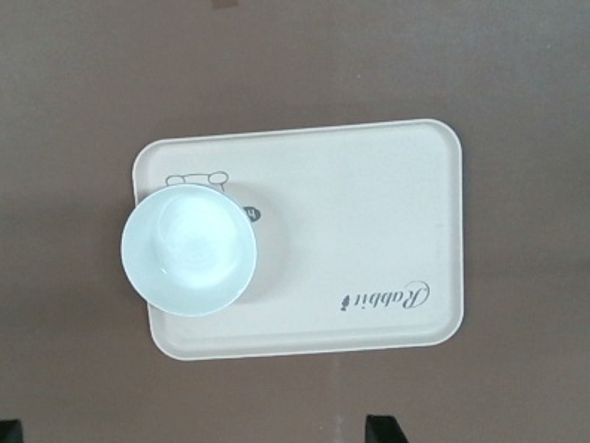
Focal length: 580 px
To bring the bowl at (187, 249) to the horizontal middle of the image, push it to the right.
To place the tray at (376, 234) at the bowl at (187, 249), the robot would have to move it horizontally to the left in the image.
